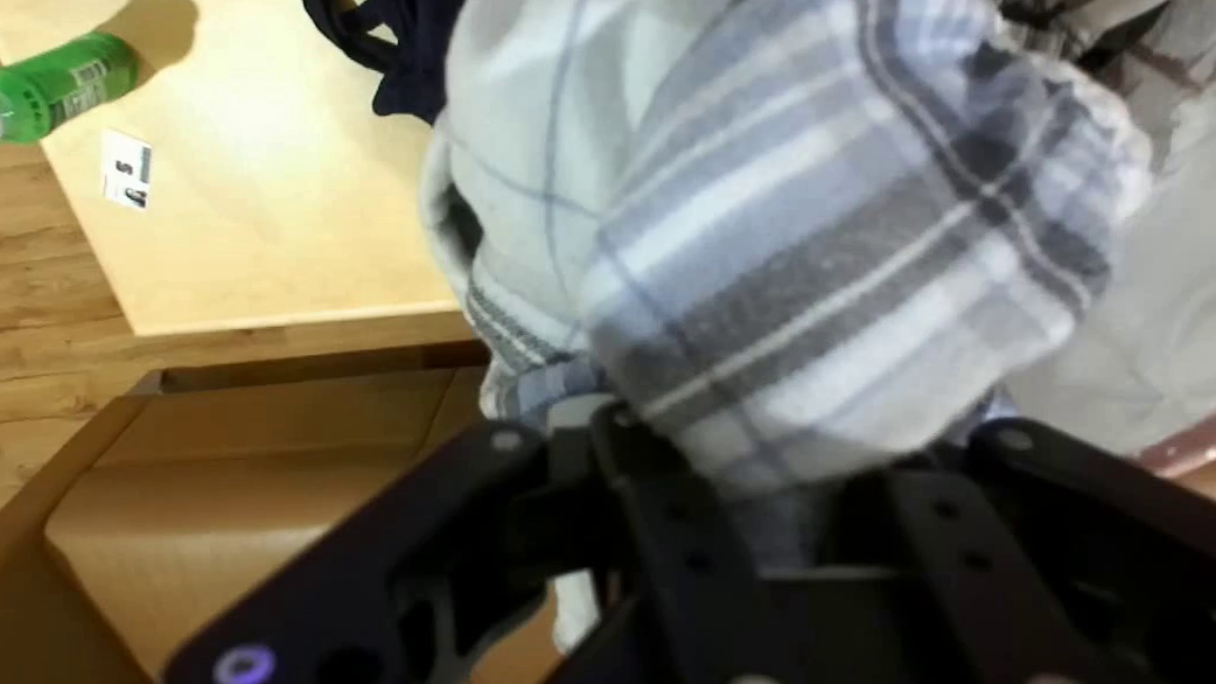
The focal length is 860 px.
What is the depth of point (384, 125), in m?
0.866
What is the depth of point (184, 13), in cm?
83.9
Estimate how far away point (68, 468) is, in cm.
139.0
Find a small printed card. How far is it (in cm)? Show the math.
Location: (125, 168)
Edges: (127, 135), (127, 206)
Size in the image = 206 - 135 = 71 px
Physical size: about 8.0 cm
Depth = focal length * physical size / size in the image = 860 * 8.0 / 71 = 96.9 cm
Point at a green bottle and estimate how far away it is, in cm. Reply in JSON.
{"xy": [61, 90], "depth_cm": 76.9}
